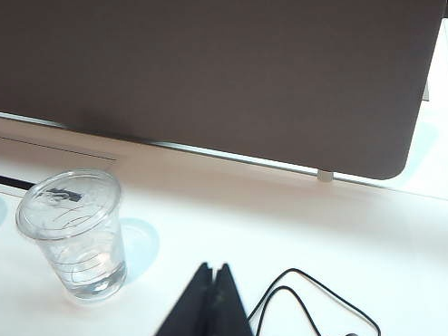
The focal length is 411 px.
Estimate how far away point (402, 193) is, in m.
0.58
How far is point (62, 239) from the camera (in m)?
0.37
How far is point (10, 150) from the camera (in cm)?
66.8
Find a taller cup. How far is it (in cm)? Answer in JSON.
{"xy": [73, 232], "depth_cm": 37.6}
